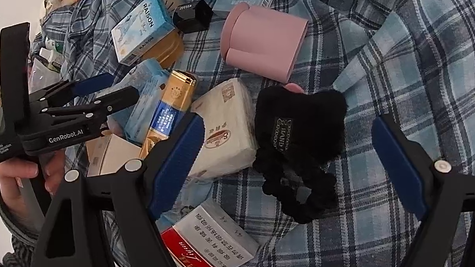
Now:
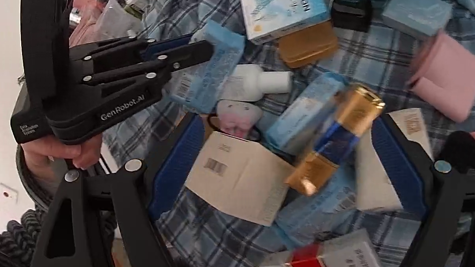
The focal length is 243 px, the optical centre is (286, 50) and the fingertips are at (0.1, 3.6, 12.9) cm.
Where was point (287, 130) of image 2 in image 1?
[134, 124]
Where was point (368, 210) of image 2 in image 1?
[199, 176]
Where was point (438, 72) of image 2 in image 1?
[246, 39]
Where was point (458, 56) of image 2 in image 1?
[269, 19]
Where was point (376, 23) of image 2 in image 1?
[214, 19]
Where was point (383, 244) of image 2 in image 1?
[245, 215]
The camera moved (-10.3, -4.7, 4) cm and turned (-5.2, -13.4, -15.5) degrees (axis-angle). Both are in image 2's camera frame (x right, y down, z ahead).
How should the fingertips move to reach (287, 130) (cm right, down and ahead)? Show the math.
In image 1: (134, 124)
Lens distortion: too large to triangulate
Depth ≈ 18.8 cm
Right of the camera ≈ 0.1 cm
Down from the camera ≈ 6.4 cm
Offset = (right, down, depth) - fingertips = (0.1, 6.4, 18.8) - (0.1, 3.6, 12.9) = (0.0, 2.8, 5.9) cm
Is that point where the fingertips would close? no
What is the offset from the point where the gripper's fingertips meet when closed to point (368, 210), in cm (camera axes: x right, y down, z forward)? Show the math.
In image 1: (199, 176)
Lens distortion: too large to triangulate
Depth ≈ 13.4 cm
Right of the camera ≈ 5.7 cm
Down from the camera ≈ 11.0 cm
Offset = (right, down, depth) - fingertips = (5.7, 11.0, 13.4) - (0.1, 3.6, 12.9) = (5.6, 7.4, 0.5) cm
Is that point where the fingertips would close? no
